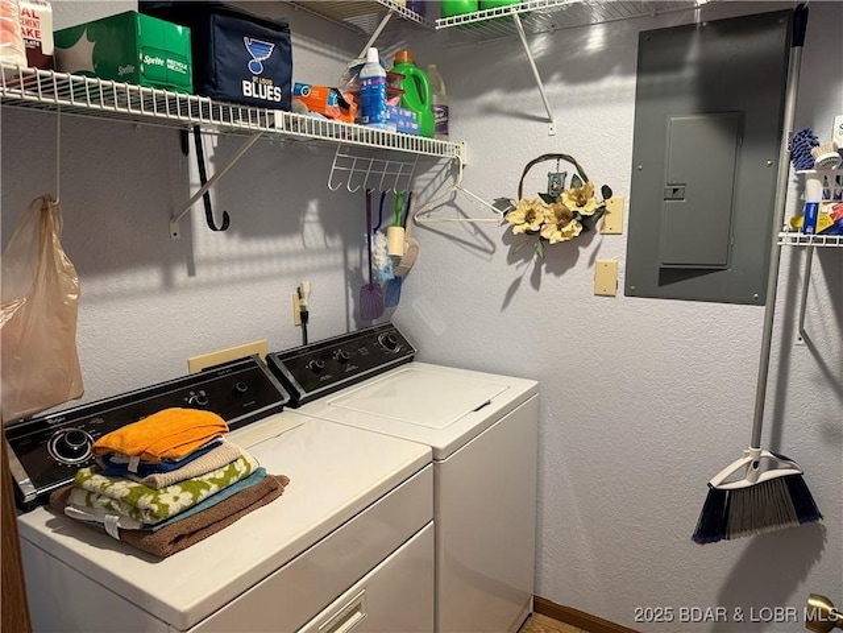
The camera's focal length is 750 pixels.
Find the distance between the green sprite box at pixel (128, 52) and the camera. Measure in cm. About 132.7 centimetres
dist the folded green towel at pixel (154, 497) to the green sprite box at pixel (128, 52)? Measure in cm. About 77.5 centimetres
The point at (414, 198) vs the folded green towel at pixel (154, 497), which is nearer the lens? The folded green towel at pixel (154, 497)
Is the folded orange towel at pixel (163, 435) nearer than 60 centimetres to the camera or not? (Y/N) N
